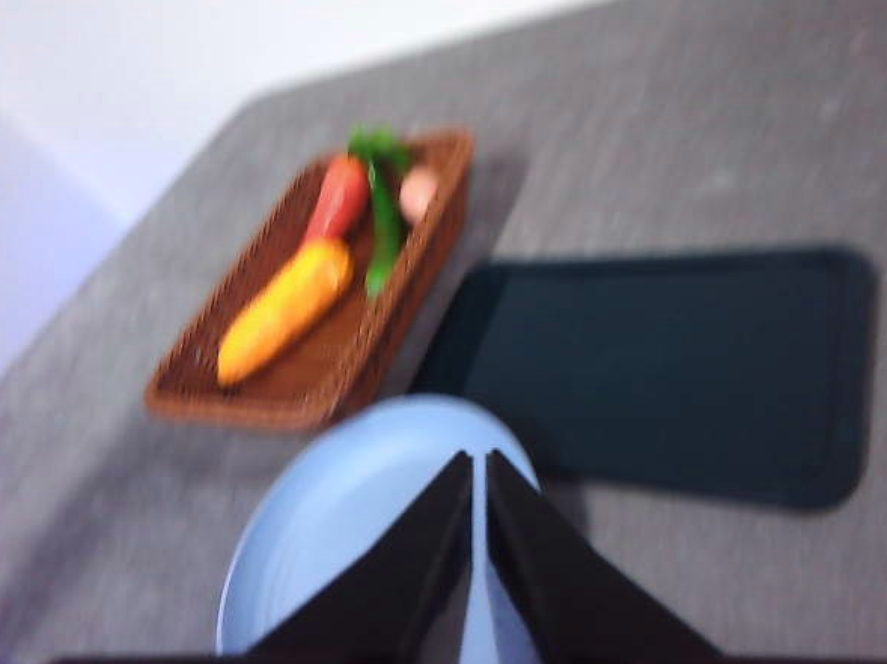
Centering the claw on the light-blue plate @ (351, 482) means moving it 79 millimetres to the left and 189 millimetres down.
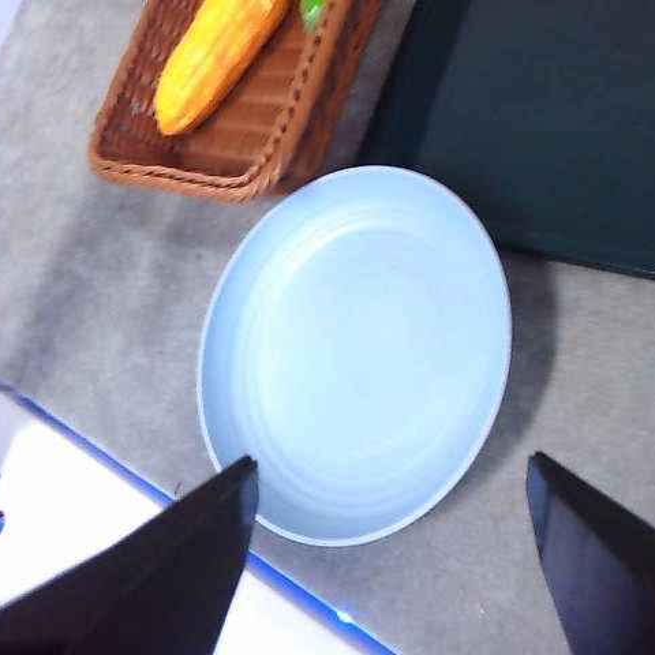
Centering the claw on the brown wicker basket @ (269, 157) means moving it 68 millimetres to the left and 36 millimetres up.
